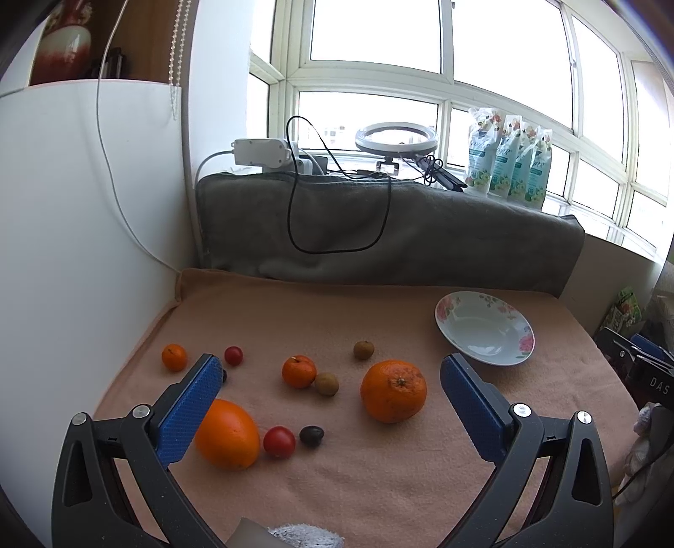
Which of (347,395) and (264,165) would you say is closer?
(347,395)

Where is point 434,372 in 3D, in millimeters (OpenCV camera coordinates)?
(136, 123, 311)

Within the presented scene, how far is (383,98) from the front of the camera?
93.7 cm

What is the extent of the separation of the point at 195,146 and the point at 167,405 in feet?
1.56

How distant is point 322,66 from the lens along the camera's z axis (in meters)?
0.82

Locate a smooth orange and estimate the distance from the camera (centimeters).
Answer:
(228, 434), 17.8 centimeters

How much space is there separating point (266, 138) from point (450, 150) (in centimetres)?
99.6

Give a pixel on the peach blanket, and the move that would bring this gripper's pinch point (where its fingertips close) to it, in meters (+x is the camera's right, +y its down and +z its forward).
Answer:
(379, 485), offset (0.044, 0.157, 0.053)

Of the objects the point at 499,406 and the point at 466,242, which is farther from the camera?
the point at 466,242

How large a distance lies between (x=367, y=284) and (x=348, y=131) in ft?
2.92

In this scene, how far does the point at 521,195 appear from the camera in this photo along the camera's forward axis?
20.57 inches

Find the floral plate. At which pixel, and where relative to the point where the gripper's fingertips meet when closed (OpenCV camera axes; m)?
[485, 329], offset (0.255, 0.047, 0.244)

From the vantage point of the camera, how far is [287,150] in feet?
1.22

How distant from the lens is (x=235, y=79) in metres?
0.46

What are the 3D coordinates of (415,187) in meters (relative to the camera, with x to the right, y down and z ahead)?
(0.135, -0.151, 0.390)

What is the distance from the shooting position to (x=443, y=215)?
15.23 inches

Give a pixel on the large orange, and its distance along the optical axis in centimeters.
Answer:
(394,391), 23.5 centimeters

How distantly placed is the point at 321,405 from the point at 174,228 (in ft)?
1.22

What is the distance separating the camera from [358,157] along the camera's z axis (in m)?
1.04

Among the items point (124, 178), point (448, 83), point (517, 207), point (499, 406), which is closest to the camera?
point (499, 406)

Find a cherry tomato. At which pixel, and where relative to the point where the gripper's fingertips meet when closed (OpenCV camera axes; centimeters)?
(279, 441), offset (-4.9, 11.6, 7.4)

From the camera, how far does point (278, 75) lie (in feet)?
2.56
